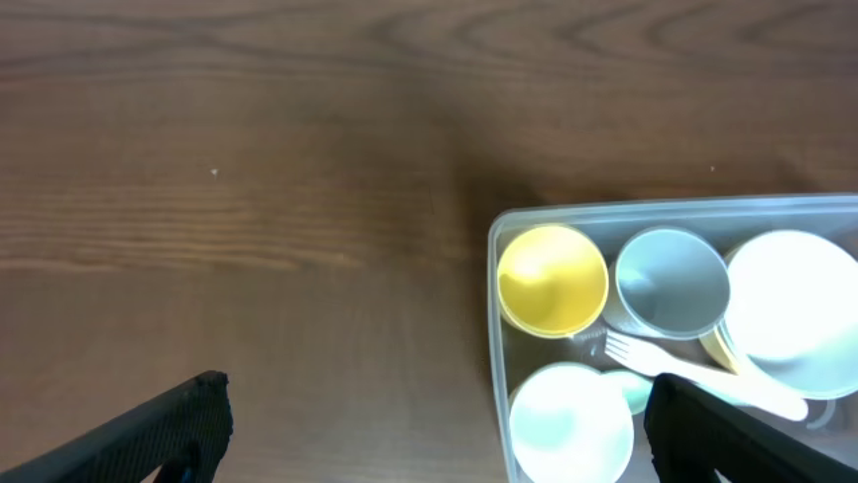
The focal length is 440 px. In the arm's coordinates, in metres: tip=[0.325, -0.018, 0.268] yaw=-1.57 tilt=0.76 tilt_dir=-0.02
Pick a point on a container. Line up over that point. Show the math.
Container: pixel (728, 220)
Where the gripper would land: (423, 383)
Offset right in the picture ≈ 0.221 m
Offset up in the picture ≈ 0.117 m
Picture right, in the arm's axes = (cos(yaw), sin(yaw)) = (cos(-1.57), sin(-1.57)) = (0.001, -1.000)
Picture up, in the arm's axes = (-sin(yaw), cos(yaw)) = (1.000, 0.001)
Move = offset right × picture right + offset up × picture up = 0.221 × (0.001, -1.000) + 0.117 × (1.000, 0.001) = (0.117, -0.221) m
New position = tip + move = (0.325, -0.018) + (0.117, -0.221) = (0.442, -0.239) m
Length of the move = √(0.117² + (-0.221)²) = 0.250 m
Lined up before the move (within 0.02 m)? 0.250 ≥ 0.02, so no
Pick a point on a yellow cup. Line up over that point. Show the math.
Yellow cup: pixel (553, 270)
Where the gripper would land: (423, 383)
Offset right in the picture ≈ 0.103 m
Offset up in the picture ≈ 0.088 m
Picture right, in the arm's axes = (cos(yaw), sin(yaw)) = (cos(-1.57), sin(-1.57)) = (0.001, -1.000)
Picture up, in the arm's axes = (-sin(yaw), cos(yaw)) = (1.000, 0.001)
Move = offset right × picture right + offset up × picture up = 0.103 × (0.001, -1.000) + 0.088 × (1.000, 0.001) = (0.088, -0.103) m
New position = tip + move = (0.325, -0.018) + (0.088, -0.103) = (0.413, -0.121) m
Length of the move = √(0.088² + (-0.103)²) = 0.135 m
Lined up before the move (within 0.02 m)? 0.135 ≥ 0.02, so no
